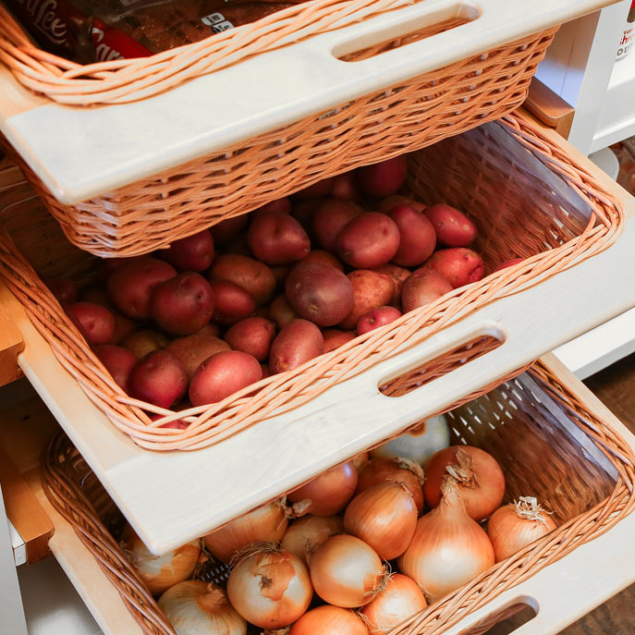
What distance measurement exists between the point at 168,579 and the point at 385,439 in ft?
1.17

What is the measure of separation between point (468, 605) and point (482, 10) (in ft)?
1.52

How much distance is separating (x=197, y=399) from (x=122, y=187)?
0.90 feet

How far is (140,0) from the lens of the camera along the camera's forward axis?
79 centimetres

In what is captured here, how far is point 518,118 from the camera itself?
36.7 inches

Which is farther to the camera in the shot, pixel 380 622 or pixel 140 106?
pixel 380 622

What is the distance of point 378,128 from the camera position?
2.39 feet

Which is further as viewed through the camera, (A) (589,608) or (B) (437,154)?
(B) (437,154)

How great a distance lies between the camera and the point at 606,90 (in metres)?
1.03

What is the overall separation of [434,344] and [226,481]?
0.19 m

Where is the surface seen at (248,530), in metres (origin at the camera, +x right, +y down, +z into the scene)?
(-0.06, 0.19, 0.96)

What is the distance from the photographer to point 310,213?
3.26ft

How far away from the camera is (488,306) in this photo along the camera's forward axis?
0.76m

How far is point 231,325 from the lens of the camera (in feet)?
3.04

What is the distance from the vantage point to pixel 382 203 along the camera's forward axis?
102cm

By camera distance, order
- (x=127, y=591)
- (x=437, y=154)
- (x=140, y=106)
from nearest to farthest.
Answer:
(x=140, y=106) < (x=127, y=591) < (x=437, y=154)

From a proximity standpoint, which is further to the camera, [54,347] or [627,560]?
[627,560]

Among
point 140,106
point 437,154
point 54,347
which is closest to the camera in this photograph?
point 140,106

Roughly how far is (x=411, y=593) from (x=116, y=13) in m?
0.54

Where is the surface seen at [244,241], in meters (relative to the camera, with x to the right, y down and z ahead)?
(-0.07, -0.07, 0.97)

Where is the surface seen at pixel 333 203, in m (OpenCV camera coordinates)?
(0.01, -0.10, 0.97)

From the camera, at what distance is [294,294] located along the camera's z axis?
2.96 ft

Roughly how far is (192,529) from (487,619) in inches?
14.7
